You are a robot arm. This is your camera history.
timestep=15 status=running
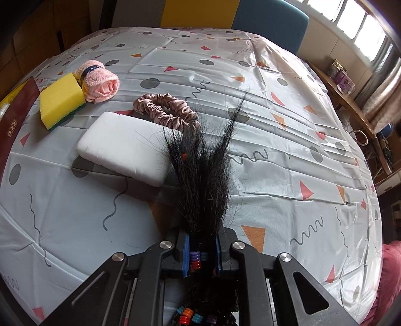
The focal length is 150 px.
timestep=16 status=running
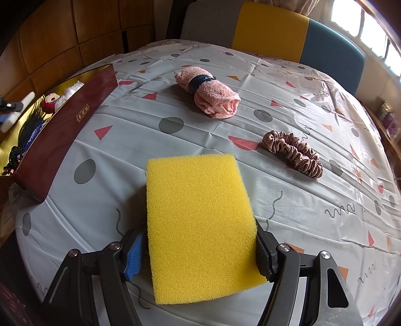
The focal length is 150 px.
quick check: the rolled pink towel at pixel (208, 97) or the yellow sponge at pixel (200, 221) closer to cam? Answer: the yellow sponge
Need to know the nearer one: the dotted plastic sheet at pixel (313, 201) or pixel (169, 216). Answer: pixel (169, 216)
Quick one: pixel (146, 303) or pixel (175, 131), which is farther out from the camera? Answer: pixel (175, 131)
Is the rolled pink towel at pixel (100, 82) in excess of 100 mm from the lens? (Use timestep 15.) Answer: yes
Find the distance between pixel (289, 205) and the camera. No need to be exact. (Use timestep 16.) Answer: 132 mm
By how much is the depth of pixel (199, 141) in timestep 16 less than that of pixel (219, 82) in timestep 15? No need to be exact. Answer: 55 mm
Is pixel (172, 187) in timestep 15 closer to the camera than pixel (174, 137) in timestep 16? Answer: yes
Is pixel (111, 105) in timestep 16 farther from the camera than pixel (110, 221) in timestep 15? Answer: yes
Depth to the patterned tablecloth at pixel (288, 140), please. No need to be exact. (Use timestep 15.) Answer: 190 mm
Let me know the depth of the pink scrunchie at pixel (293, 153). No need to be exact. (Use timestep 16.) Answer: 151 mm
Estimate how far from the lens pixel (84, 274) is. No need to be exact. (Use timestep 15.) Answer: 81 mm
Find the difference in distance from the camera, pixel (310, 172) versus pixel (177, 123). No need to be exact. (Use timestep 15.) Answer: 29 mm
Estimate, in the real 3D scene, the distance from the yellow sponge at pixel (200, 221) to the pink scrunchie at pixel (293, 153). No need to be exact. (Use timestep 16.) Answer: 133 mm
